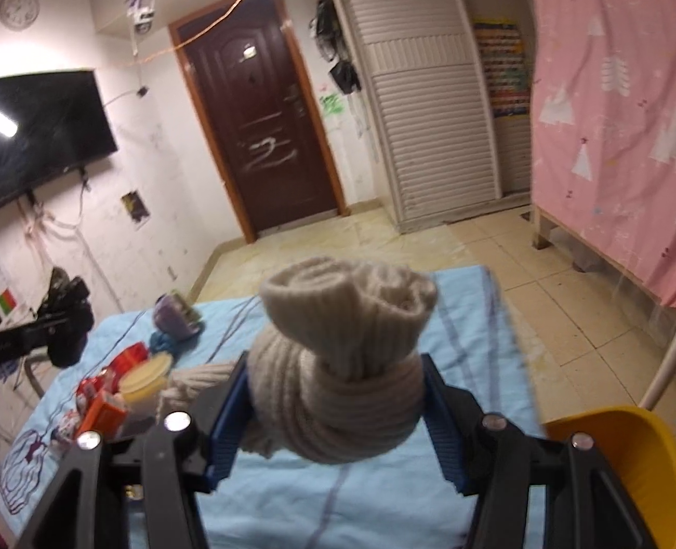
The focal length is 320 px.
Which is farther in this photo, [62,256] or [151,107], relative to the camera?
[151,107]

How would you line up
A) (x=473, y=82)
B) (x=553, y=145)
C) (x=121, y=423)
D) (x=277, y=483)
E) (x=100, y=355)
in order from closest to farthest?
1. (x=277, y=483)
2. (x=121, y=423)
3. (x=100, y=355)
4. (x=553, y=145)
5. (x=473, y=82)

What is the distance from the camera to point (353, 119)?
2.267 metres

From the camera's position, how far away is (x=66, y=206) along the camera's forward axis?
3.427 ft

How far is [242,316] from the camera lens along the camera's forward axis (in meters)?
0.346

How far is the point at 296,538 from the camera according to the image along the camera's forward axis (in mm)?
134

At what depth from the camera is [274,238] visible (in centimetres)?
263.4

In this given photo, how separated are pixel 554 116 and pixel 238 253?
95.37 inches

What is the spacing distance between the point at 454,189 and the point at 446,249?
1.530ft

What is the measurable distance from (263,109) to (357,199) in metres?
1.077

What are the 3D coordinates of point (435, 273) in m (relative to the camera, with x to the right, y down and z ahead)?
(0.099, -0.001, 0.314)

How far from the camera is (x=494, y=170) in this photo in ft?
6.224

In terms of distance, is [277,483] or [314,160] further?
[314,160]

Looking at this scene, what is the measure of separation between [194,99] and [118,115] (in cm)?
72.0

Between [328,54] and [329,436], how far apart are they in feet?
6.789

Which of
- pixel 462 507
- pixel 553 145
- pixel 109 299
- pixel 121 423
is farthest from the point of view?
pixel 109 299

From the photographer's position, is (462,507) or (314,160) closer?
(462,507)

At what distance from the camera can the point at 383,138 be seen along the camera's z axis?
1780 mm

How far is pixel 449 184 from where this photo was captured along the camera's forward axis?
6.369 feet

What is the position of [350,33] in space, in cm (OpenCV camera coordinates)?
(7.7, -137.6, 144.3)

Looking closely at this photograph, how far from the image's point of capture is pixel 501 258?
157.0 cm

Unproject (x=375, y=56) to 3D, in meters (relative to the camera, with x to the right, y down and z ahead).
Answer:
(0.216, -1.252, 1.521)

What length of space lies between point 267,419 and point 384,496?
0.111 meters
